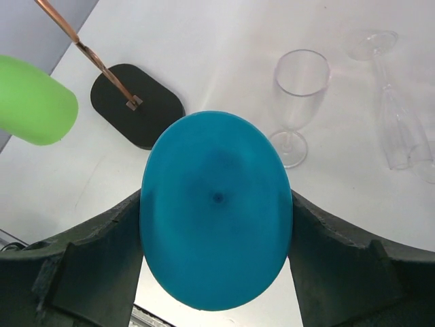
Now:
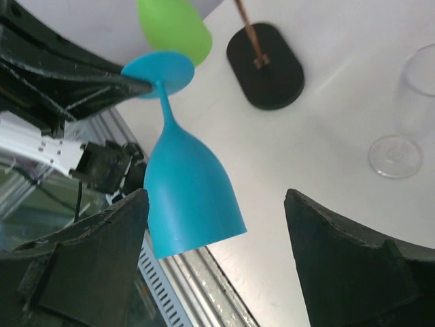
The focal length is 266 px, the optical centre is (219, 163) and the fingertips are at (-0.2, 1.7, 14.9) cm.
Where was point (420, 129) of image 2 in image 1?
[301, 122]
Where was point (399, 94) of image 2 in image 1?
[276, 96]
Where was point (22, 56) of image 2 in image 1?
out of view
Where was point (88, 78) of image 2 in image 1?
out of view
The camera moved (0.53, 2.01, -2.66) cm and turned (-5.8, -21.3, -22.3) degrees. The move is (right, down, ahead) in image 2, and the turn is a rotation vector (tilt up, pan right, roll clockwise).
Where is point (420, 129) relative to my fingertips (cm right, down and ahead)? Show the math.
In image 1: (301, 122)
Lens distortion: small
Corrected for the turn = (301, 122) rotated by (5.8, 21.3, 22.3) degrees = (449, 147)
Parallax in x = 449 - 420 = 29 px
Pixels from centre = 449 - 219 = 230 px
Depth = (focal length × move right - pixels from centre × move ahead) / parallax = (266 × 0.53 - 230 × (-2.66)) / 29 = (140.98 - (-611.8)) / 29 = 752.78 / 29 = 26.0 cm
Right of the camera ≈ 19.9 cm
Down from the camera ≈ -3.4 cm
Offset = (right, down, depth) - fingertips = (19.9, -3.4, 26.0) - (-0.2, 1.7, 14.9) = (20.1, -5.1, 11.1) cm
Would the fingertips close on that exact spot? no
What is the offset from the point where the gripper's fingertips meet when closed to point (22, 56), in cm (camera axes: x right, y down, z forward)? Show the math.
In image 1: out of view, so can't triangulate
Depth by eye ≈ 18.1 cm
Right of the camera ≈ -13.6 cm
Down from the camera ≈ -7.4 cm
Offset = (right, down, depth) - fingertips = (-13.6, -7.4, 18.1) - (-0.2, 1.7, 14.9) = (-13.4, -9.1, 3.2) cm
Would the fingertips close on that exact spot? no
